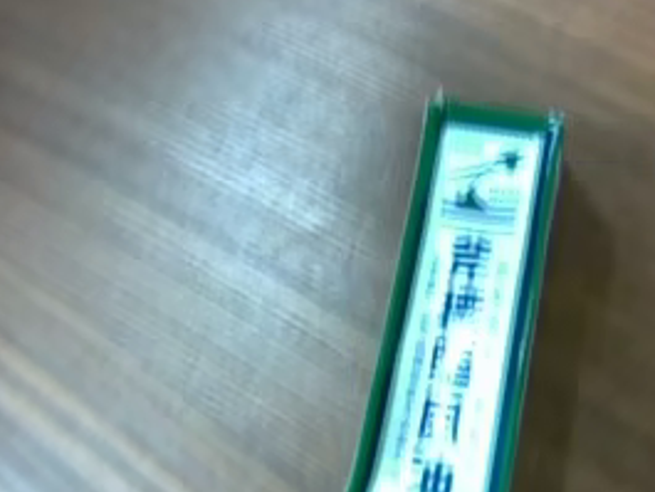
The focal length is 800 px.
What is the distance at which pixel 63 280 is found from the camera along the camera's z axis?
21.7 centimetres

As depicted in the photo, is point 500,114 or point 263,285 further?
point 263,285

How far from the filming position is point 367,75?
210 mm

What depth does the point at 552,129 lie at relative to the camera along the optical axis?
16.4 centimetres

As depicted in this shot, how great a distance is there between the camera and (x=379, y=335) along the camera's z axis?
0.189 metres

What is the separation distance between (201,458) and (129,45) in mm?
116

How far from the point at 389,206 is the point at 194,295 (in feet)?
0.176

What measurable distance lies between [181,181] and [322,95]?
1.69 inches

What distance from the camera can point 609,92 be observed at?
191mm

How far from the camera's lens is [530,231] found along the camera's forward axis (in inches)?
6.28

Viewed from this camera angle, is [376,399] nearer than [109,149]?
Yes

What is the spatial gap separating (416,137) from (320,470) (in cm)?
8.4

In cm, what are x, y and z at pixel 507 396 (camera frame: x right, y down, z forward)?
(3.5, 2.9, 15.1)

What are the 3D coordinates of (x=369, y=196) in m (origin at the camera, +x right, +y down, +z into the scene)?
(0.011, -0.012, 0.200)

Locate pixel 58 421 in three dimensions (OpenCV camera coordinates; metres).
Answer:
(-0.067, 0.044, 0.205)

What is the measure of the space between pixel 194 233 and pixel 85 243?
1.20 inches

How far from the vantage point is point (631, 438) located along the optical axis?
16.6 cm

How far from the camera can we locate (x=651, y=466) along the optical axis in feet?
0.536

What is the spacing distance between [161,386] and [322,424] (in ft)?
0.138

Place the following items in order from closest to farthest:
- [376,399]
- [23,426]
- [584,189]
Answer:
1. [376,399]
2. [584,189]
3. [23,426]

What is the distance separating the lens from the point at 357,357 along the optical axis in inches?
7.42

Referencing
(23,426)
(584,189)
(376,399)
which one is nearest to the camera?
(376,399)
